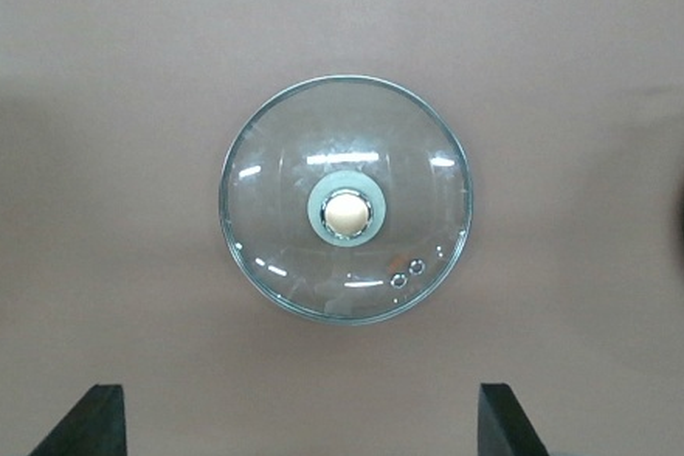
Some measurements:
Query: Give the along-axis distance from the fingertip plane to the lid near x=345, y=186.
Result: Something like 37.2 centimetres.
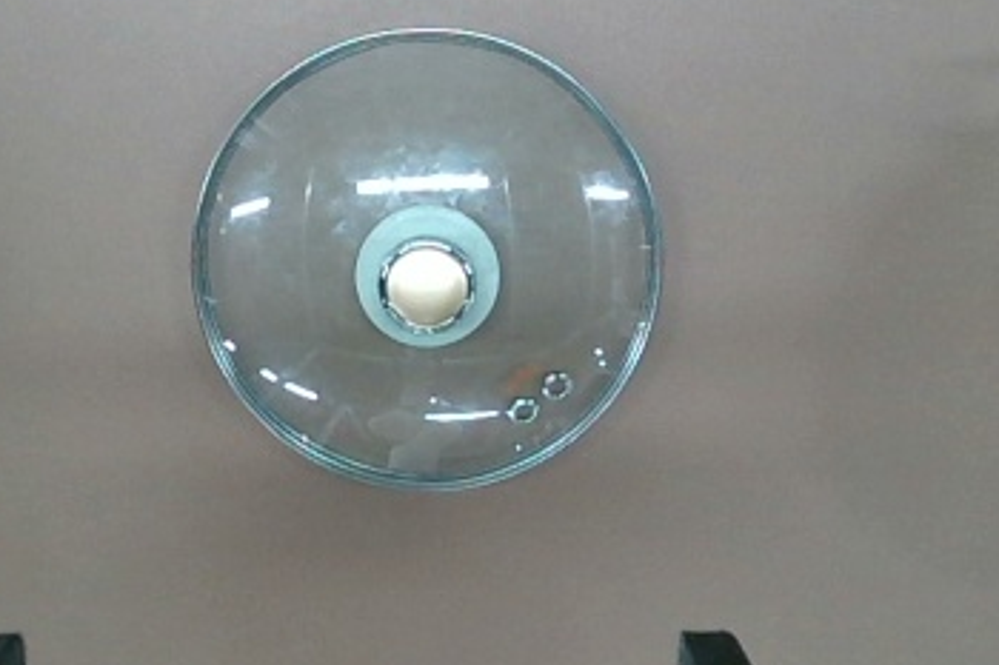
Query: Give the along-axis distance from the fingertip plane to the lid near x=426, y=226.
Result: Something like 37.4 centimetres.
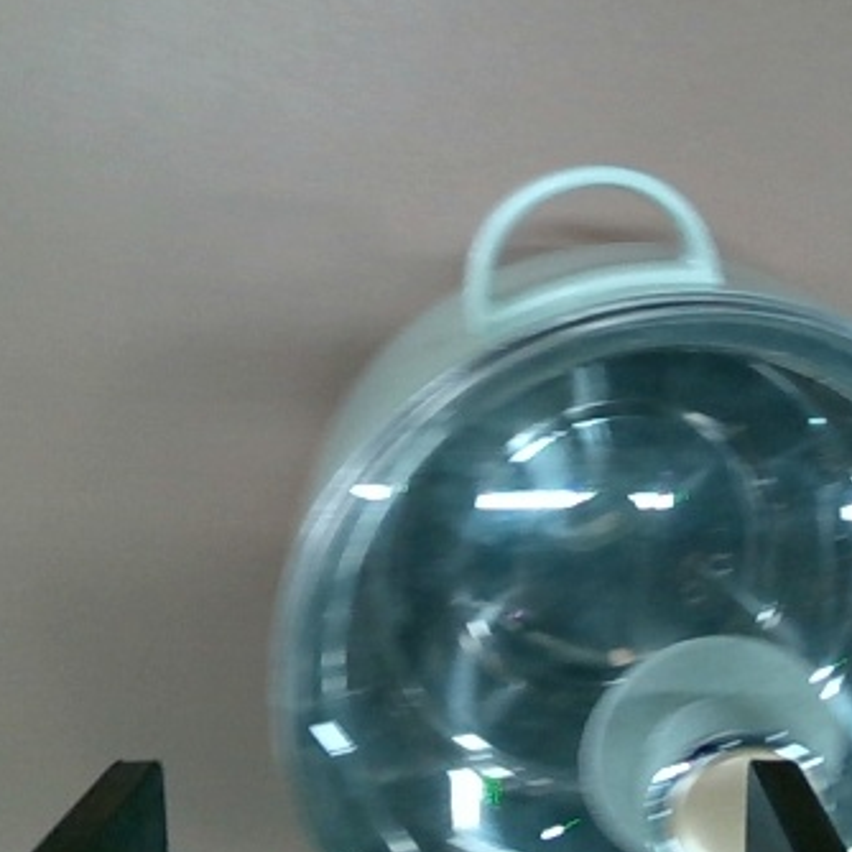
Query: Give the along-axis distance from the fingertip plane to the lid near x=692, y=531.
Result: Something like 23.7 centimetres.
